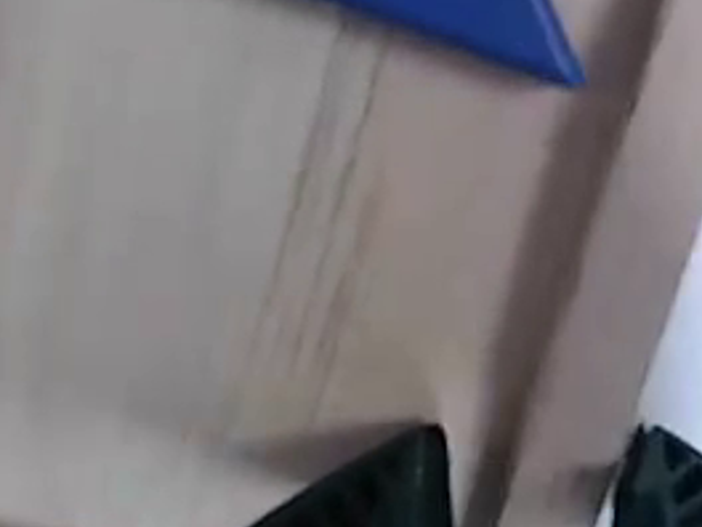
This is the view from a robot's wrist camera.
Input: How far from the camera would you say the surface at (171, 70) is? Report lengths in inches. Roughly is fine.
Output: 5 inches
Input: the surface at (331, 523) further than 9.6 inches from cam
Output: nope
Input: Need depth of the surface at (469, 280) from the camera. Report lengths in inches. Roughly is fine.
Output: 5 inches
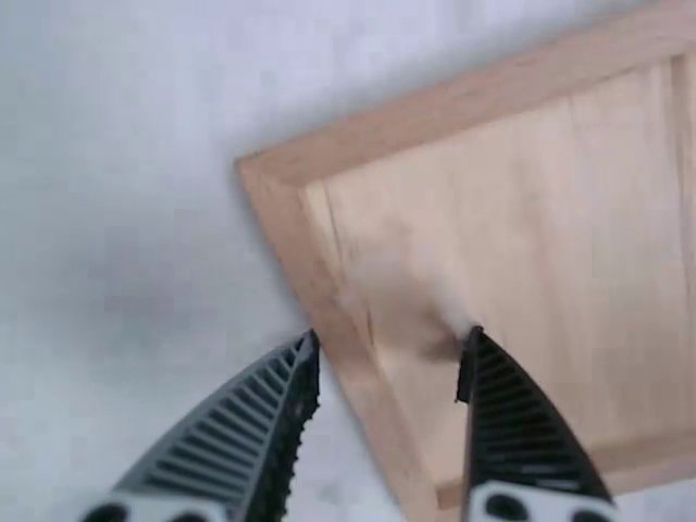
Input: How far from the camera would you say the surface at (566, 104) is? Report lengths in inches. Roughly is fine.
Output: 4 inches
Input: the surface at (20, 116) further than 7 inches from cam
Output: nope
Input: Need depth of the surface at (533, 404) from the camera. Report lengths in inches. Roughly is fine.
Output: 4 inches
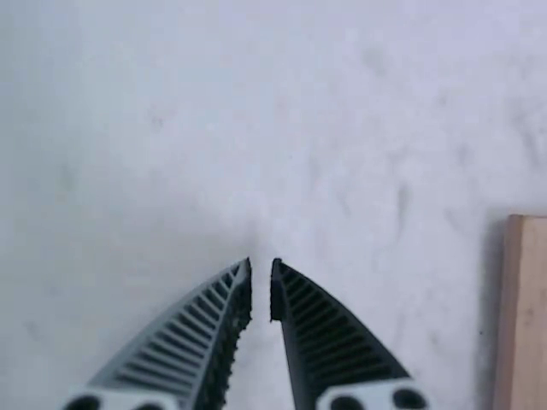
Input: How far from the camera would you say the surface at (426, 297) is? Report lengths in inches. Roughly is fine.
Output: 5 inches
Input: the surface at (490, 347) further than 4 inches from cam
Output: yep
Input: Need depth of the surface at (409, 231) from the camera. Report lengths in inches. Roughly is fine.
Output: 5 inches
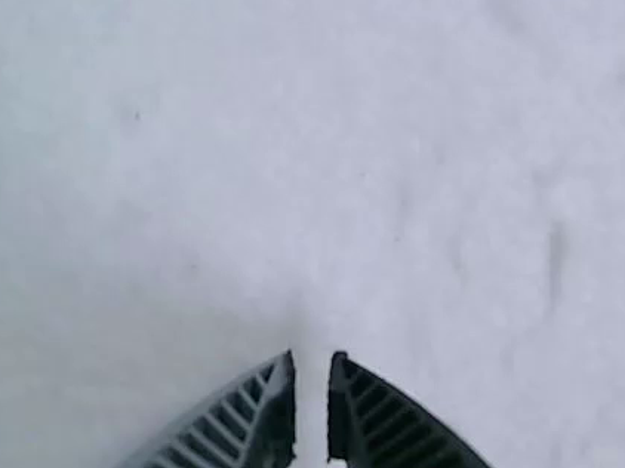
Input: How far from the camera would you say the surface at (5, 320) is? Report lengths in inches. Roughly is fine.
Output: 5 inches
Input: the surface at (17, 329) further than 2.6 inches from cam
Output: yep
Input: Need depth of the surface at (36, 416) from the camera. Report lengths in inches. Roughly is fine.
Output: 5 inches
